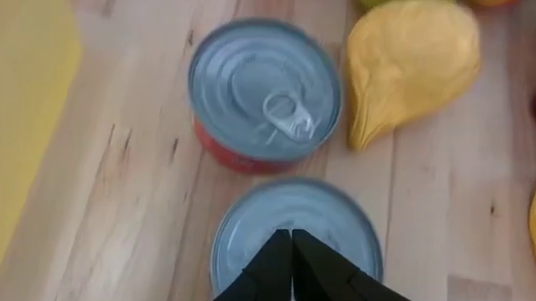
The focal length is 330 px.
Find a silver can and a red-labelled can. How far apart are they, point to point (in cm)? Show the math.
Silver can: pixel (298, 210), depth ≈ 16.8 cm
Red-labelled can: pixel (265, 91), depth ≈ 18.3 cm
Offset in the image plane ≈ 6.7 cm
Depth offset = 18.3 − 16.8 = 1.5 cm
Total distance = √(offset in the image plane² + depth offset²) = √(6.7² + 1.5²) = 6.9 cm
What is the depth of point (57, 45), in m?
0.200
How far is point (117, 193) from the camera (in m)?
0.184
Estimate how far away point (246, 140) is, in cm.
17.4
